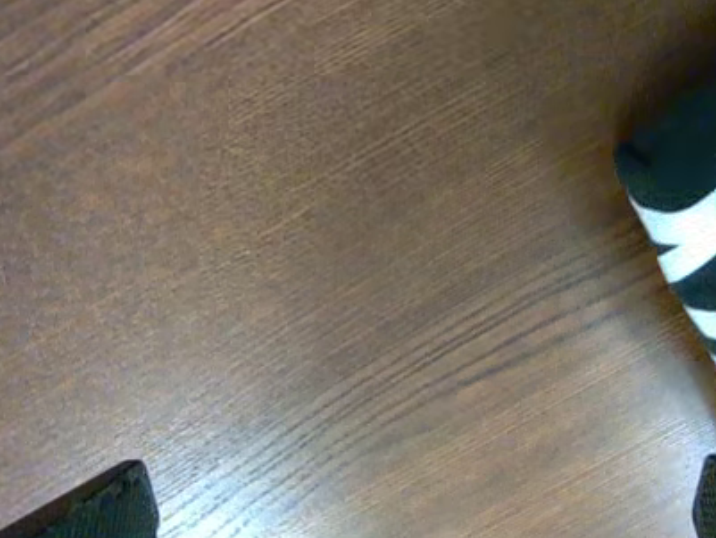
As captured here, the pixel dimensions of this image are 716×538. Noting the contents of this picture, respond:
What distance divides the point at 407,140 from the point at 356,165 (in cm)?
2.0

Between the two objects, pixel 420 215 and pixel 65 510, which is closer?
pixel 65 510

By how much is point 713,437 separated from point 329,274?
0.196 meters

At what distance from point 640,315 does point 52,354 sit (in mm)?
230

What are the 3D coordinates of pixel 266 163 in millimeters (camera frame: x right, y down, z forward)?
(-31, -37, 208)

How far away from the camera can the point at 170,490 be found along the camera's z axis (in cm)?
24.8

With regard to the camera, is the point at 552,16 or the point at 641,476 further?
the point at 641,476

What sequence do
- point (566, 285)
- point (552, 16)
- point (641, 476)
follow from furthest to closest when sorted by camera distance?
point (641, 476) > point (566, 285) > point (552, 16)

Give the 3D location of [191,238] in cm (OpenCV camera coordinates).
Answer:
(-5.8, -1.1, 21.5)

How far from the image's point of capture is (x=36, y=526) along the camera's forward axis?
0.246 ft

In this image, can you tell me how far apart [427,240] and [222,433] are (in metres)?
0.114

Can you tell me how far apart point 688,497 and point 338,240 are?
0.213m

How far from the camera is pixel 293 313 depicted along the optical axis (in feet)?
0.740

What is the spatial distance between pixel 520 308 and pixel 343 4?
0.128 metres

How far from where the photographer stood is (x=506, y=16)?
195mm

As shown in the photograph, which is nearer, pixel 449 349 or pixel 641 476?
pixel 449 349

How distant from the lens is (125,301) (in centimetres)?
22.2

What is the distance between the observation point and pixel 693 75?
0.663ft

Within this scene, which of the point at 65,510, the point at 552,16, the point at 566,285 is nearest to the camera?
the point at 65,510

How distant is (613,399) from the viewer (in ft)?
0.798

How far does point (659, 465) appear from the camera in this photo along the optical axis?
0.256 m

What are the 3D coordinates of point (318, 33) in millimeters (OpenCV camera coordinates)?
(-12, -77, 195)

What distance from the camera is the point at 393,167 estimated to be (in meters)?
0.209
